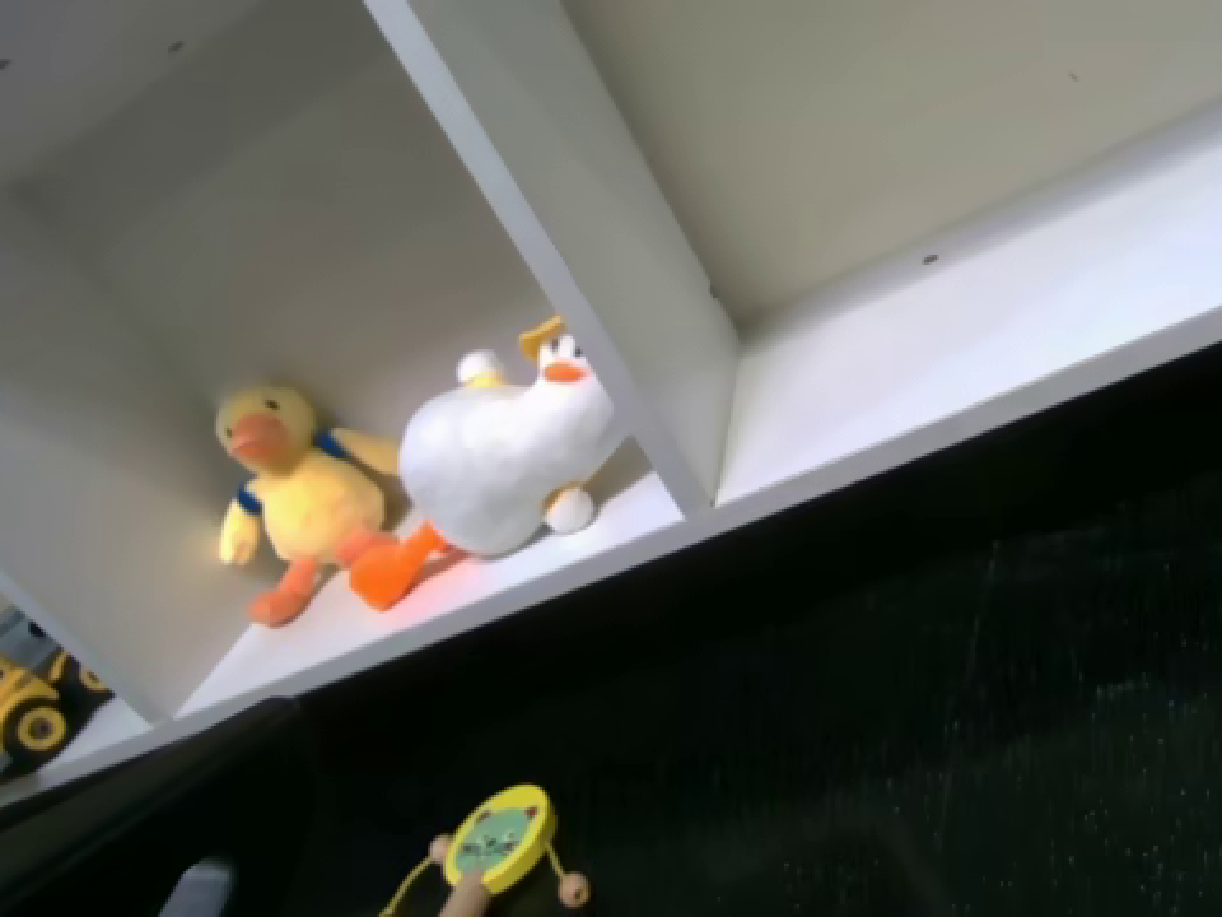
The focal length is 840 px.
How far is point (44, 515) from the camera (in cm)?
40.6
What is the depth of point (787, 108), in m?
0.435
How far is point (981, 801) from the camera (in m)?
0.269
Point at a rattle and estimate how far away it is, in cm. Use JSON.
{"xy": [500, 844], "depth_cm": 35.1}
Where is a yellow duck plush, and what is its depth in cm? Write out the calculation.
Location: (306, 495)
Opposite edges: (306, 401), (306, 604)
Size in the image = 604 − 401 = 203 px
Real size ≈ 12.0 cm
Distance from the camera = focal length × real size / size in the image = 840 × 12.0 / 203 = 49.7 cm
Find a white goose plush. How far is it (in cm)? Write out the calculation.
Location: (505, 444)
Opposite edges: (439, 395), (505, 552)
Size in the image = √((505 − 439)² + (552 − 395)²) = 170 px
Real size ≈ 7.6 cm
Distance from the camera = focal length × real size / size in the image = 840 × 7.6 / 170 = 37.6 cm
